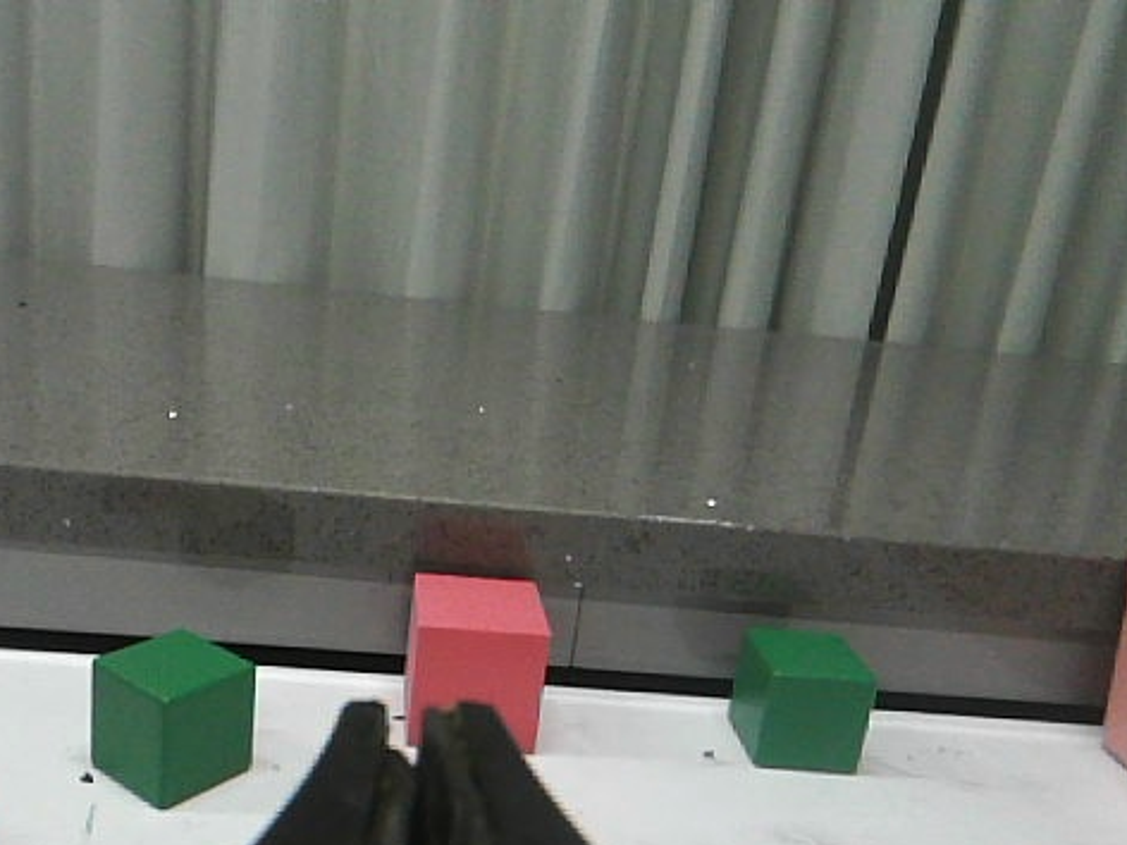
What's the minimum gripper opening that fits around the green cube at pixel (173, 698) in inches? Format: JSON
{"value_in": 2.5}
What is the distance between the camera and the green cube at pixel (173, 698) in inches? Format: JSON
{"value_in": 17.7}
